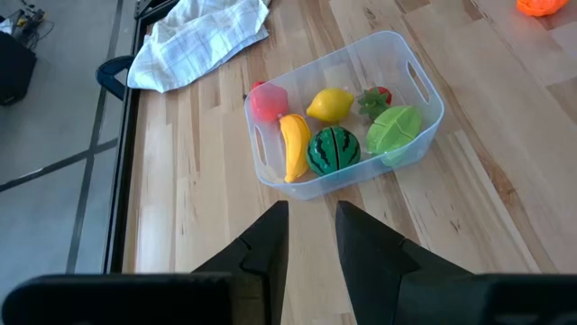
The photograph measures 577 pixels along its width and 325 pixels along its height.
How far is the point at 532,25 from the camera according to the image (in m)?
0.360

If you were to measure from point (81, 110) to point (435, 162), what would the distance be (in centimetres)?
275.7

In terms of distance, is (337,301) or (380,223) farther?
(337,301)

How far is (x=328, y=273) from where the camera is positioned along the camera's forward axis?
322 millimetres

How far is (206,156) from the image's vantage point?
45.9 cm

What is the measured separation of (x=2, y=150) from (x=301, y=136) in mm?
3319

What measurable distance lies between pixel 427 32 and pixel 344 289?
0.363m

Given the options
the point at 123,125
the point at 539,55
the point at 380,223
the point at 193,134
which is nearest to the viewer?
the point at 380,223

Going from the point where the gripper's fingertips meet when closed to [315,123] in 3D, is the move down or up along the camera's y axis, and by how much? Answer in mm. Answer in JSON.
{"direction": "up", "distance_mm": 76}

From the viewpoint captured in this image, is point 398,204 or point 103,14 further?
point 103,14

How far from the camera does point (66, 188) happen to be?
2009 millimetres

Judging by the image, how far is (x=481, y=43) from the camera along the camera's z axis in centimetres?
37.4

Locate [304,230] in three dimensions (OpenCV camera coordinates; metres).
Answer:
(0.016, 0.078, 0.350)

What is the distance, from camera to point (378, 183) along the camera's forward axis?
34.4 centimetres

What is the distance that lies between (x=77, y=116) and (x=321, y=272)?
270.9 centimetres

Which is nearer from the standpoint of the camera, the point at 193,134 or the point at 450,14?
the point at 450,14

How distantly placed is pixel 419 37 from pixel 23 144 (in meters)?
3.151

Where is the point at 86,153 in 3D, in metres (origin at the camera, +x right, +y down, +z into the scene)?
(-1.476, -0.082, 2.084)

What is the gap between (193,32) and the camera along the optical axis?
0.545m

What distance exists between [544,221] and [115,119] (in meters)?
2.418

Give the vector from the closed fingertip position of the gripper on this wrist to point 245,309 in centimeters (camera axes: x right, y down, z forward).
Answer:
(-1.7, 0.3, -6.5)

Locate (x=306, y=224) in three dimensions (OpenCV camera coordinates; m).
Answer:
(0.018, 0.071, 0.353)

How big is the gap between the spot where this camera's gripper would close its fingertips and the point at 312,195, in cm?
24.9

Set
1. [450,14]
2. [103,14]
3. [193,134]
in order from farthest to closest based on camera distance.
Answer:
[103,14]
[193,134]
[450,14]

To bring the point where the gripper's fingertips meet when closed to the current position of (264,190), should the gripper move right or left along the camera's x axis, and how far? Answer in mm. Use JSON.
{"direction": "left", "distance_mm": 46}

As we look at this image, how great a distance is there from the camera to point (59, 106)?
8.101ft

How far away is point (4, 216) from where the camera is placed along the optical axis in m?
2.127
